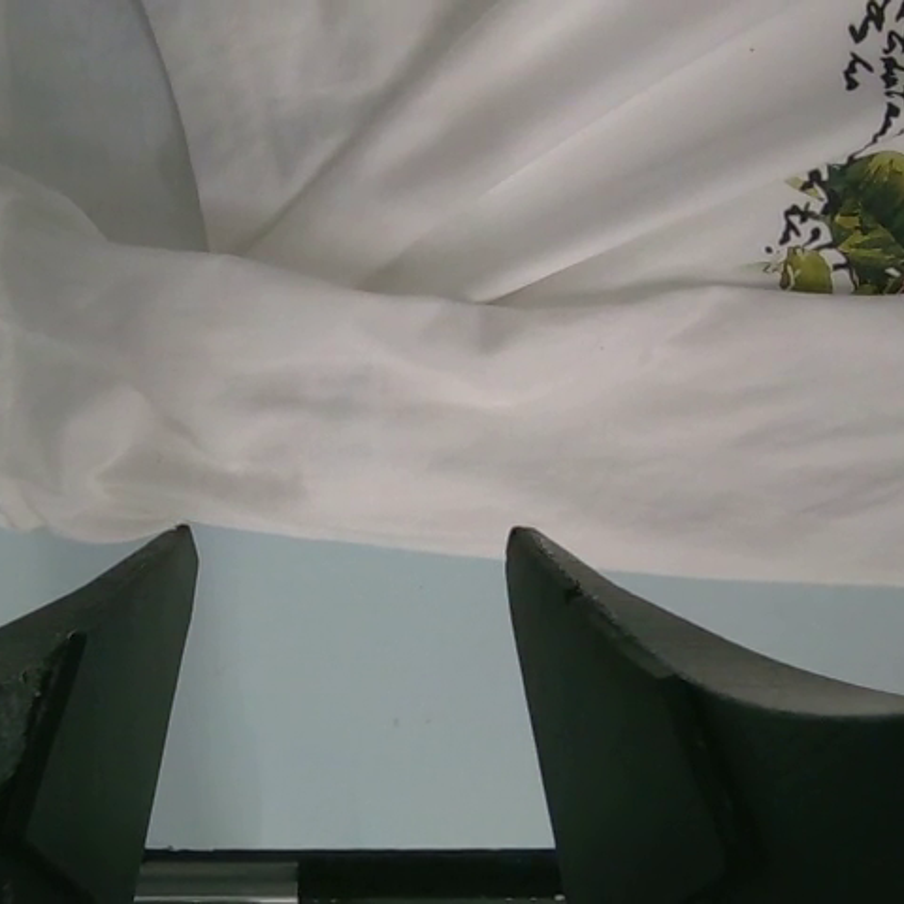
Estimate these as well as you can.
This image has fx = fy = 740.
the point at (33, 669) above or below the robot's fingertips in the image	below
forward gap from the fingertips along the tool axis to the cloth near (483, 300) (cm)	10.1
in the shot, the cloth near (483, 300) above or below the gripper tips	above
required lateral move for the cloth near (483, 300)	right
